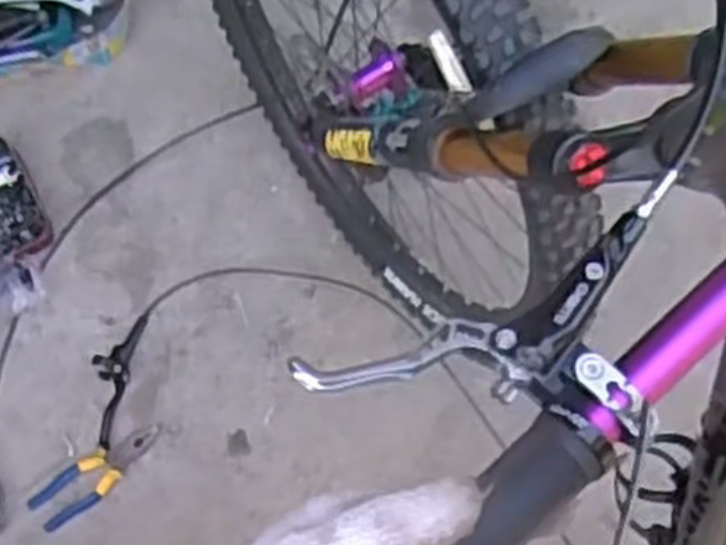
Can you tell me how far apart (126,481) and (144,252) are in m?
0.303

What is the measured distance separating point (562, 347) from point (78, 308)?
103.7 centimetres

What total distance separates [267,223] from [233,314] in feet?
0.430

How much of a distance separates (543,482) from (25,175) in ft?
3.659

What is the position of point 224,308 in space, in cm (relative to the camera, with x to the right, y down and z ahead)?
(-18.7, 4.9, 139.2)

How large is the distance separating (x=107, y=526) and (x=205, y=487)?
0.465 ft

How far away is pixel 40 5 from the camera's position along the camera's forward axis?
4.530 ft

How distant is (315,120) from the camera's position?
1113 mm

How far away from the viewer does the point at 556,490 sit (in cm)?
40.0

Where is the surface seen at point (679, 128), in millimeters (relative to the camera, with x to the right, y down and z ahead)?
(188, -84, 693)

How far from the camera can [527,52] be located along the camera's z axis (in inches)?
32.11

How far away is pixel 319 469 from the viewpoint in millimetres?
1380

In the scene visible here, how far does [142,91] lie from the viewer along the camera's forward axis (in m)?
1.432

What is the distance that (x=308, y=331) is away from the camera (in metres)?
1.407

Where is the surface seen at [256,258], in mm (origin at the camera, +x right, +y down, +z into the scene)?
(-146, -16, 1408)

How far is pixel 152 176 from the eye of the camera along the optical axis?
4.635 feet

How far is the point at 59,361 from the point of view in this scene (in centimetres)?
134.1
